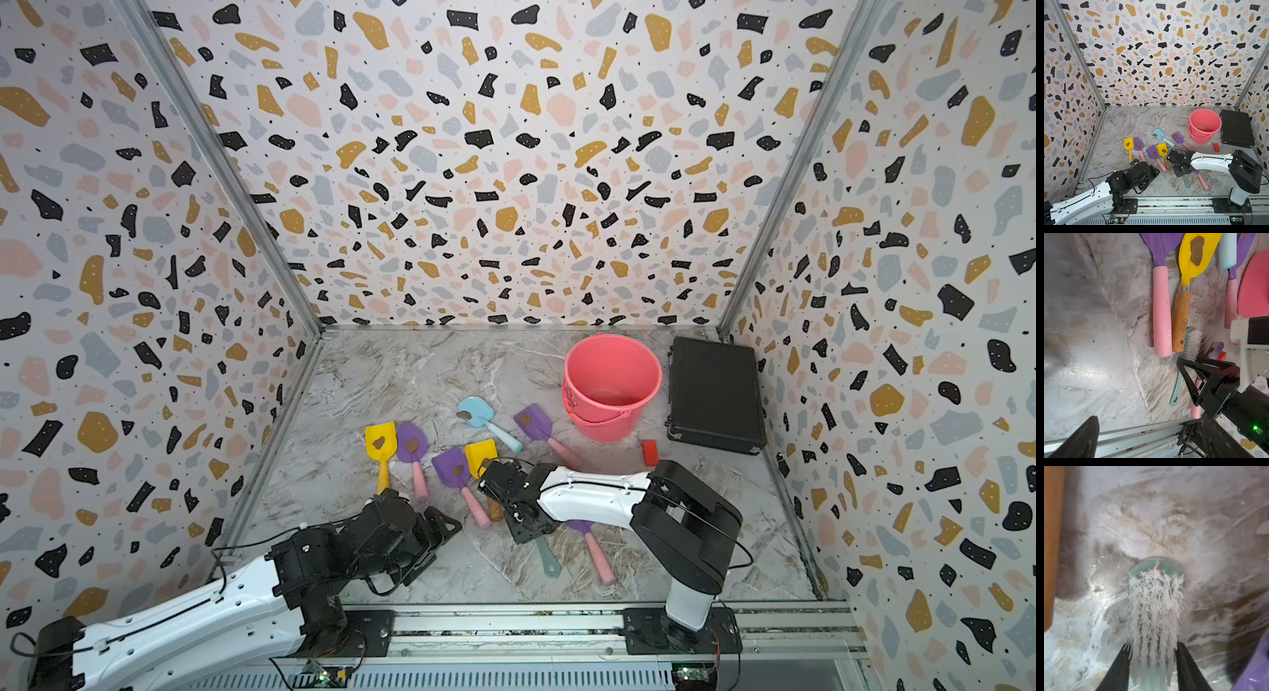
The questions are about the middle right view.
From the wrist cam's point of view, where is the wooden handle at (1181, 320) relative to the gripper's aim, horizontally and vertically (inches)? Count right and up as positive. [1.8, 1.7]
Would you say the teal brush at (1193, 344) is left or right of the gripper? right
Would moving the gripper 10 in in its pointing direction leave it still before the teal brush at (1193, 344)? no
How far ahead of the fingertips is the wooden handle at (1181, 320), measured along the gripper's pointing direction (inches)? 4.5
